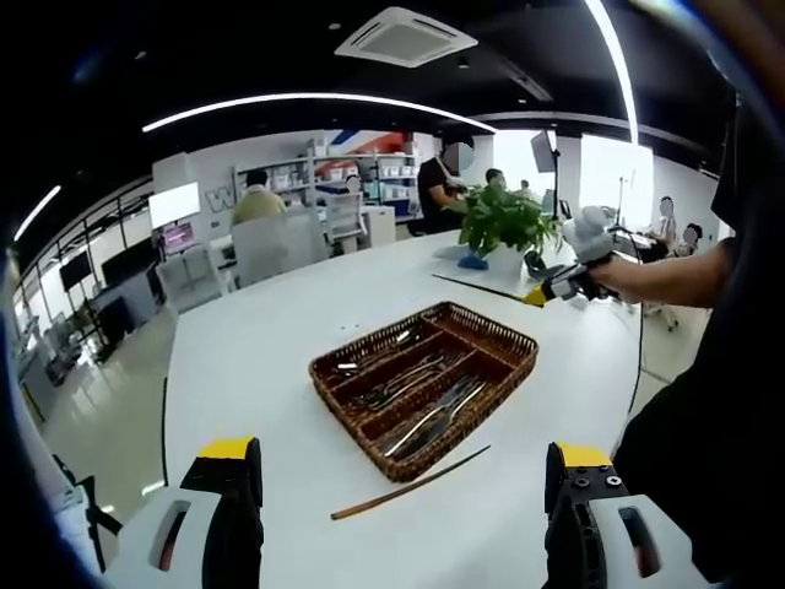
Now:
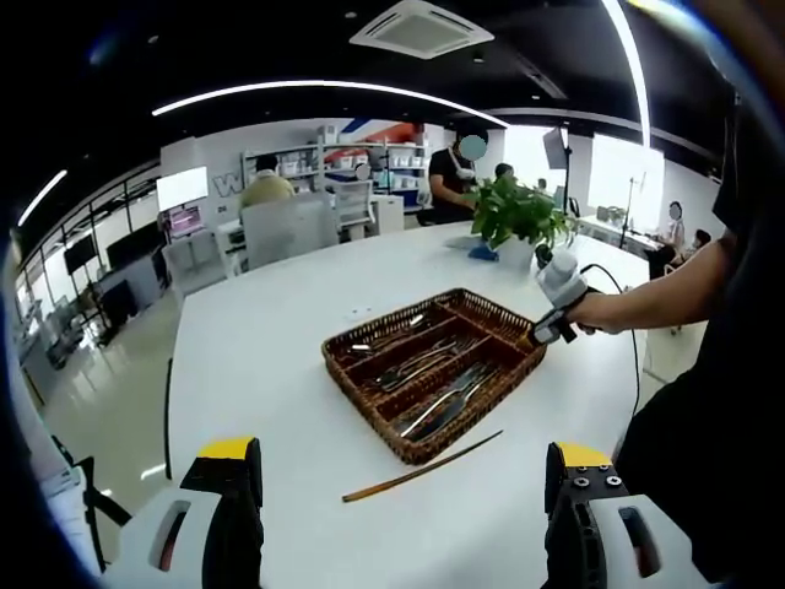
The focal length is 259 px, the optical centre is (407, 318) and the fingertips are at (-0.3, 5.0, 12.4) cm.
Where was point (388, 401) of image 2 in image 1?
[373, 421]
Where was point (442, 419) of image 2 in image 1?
[428, 436]
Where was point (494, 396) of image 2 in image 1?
[481, 412]
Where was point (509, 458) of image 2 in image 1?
[498, 471]
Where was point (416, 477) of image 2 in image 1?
[403, 494]
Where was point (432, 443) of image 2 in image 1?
[416, 462]
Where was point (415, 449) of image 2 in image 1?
[399, 469]
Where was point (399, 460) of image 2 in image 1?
[385, 479]
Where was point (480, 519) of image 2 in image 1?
[467, 534]
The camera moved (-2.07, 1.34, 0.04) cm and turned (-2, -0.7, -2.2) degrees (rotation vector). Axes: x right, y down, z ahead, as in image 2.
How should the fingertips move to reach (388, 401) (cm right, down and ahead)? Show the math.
In image 1: (373, 421)
Lens distortion: too large to triangulate
Depth ≈ 32.8 cm
Right of the camera ≈ -2.5 cm
Down from the camera ≈ 11.0 cm
From the fingertips = (right, down, depth) - fingertips = (-2.5, 11.0, 32.8) - (-0.3, 5.0, 12.4) = (-2.2, 6.0, 20.4) cm
Between the fingers? no
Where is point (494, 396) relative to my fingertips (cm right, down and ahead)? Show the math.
In image 1: (481, 412)
Lens distortion: too large to triangulate
Depth ≈ 34.0 cm
Right of the camera ≈ 12.4 cm
Down from the camera ≈ 11.1 cm
From the fingertips = (right, down, depth) - fingertips = (12.4, 11.1, 34.0) - (-0.3, 5.0, 12.4) = (12.7, 6.1, 21.6) cm
Between the fingers? no
